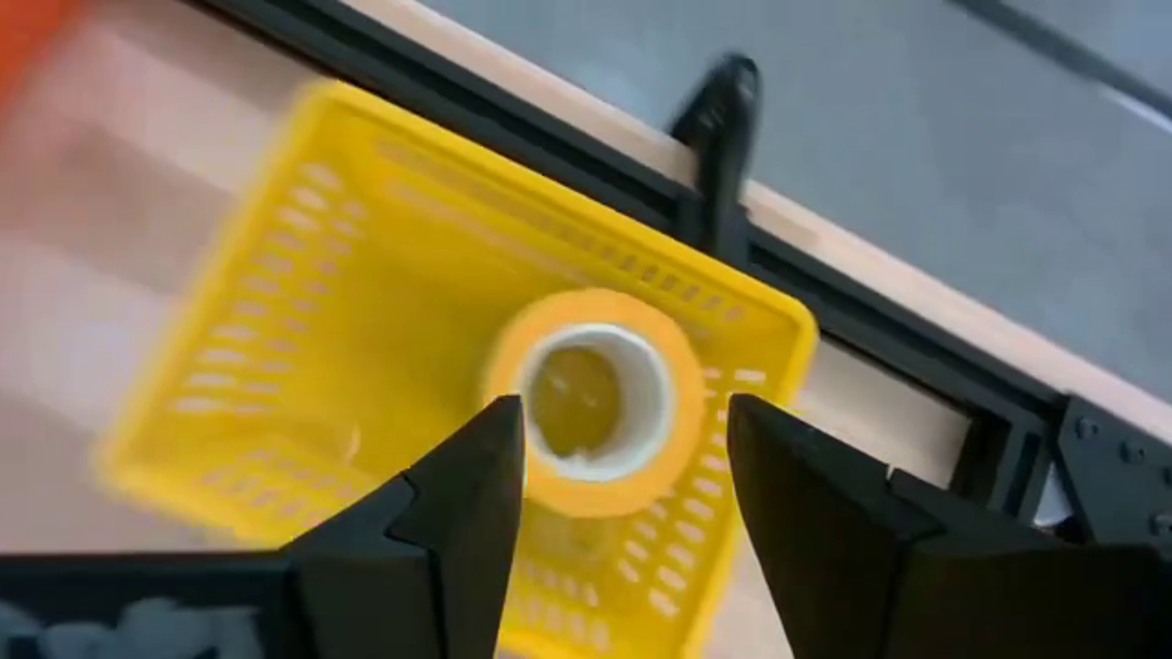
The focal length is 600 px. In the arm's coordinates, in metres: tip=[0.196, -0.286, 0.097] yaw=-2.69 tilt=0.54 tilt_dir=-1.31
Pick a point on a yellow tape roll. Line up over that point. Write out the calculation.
Yellow tape roll: at (590, 401)
Spot straight below the gripper: (580, 428)
Error right in the picture ≈ 0.003 m
Error up in the picture ≈ 0.009 m
Picture right, in the arm's axes = (cos(yaw), sin(yaw)) = (cos(-2.69), sin(-2.69)) = (-0.900, -0.436)
Picture up, in the arm's axes = (-sin(yaw), cos(yaw)) = (0.436, -0.900)
Move = error right · picture right + error up · picture up = 0.003 · (-0.900, -0.436) + 0.009 · (0.436, -0.900) = (0.001, -0.009) m
New position = tip + move = (0.196, -0.286) + (0.001, -0.009) = (0.197, -0.295) m
Distance to move = √(0.001² + (-0.009)²) = 0.009 m
Lined up already (within 0.02 m)? 0.009 < 0.02, so yes
